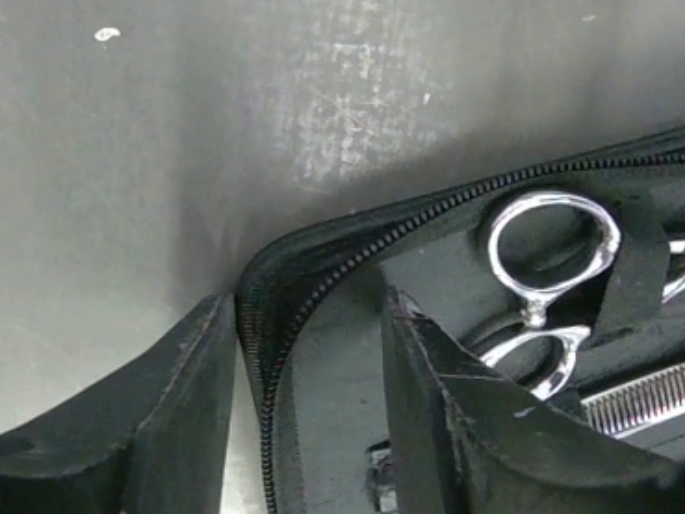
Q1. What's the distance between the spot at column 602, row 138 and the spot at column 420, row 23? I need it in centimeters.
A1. approximately 5.3 cm

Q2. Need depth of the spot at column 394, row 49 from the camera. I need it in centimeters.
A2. approximately 14.0 cm

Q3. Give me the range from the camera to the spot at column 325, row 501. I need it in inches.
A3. approximately 6.9 in

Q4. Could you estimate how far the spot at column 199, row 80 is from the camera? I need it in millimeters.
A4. approximately 130 mm

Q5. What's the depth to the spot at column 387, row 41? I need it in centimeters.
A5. approximately 13.9 cm

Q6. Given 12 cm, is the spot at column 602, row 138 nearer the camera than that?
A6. no

